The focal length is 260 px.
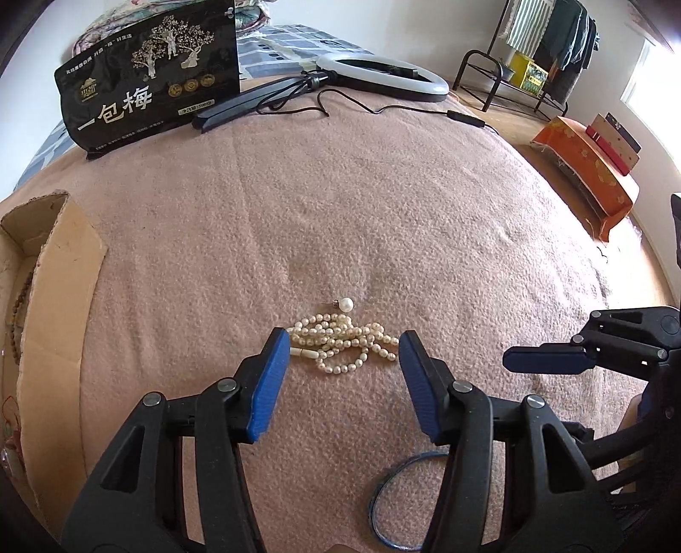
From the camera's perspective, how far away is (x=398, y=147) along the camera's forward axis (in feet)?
0.834

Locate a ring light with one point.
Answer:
(383, 76)

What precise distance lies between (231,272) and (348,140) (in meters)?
0.179

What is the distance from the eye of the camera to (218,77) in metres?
0.214

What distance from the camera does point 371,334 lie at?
0.143 meters

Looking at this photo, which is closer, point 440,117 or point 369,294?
point 369,294

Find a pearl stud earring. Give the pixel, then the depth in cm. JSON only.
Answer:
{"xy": [346, 303], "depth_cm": 15.0}

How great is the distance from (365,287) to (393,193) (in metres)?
0.093

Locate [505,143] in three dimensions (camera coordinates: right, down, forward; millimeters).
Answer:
(269, -204, 335)

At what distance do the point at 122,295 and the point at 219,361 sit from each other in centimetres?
8.9

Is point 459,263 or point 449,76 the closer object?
point 459,263

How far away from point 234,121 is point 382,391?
29.9 cm

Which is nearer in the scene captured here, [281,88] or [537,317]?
[537,317]

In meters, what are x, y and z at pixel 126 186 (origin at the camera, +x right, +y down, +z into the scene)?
(-0.209, -0.080, 0.182)

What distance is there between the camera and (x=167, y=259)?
0.152 metres

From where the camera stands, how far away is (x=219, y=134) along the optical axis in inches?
9.16

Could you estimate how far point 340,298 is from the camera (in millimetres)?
156

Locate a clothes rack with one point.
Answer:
[495, 69]

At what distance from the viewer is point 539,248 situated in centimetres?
20.9

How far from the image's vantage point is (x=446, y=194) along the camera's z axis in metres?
0.220

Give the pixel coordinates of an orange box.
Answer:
[587,169]

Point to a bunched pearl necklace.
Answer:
(340, 345)

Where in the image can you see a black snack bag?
[149, 81]
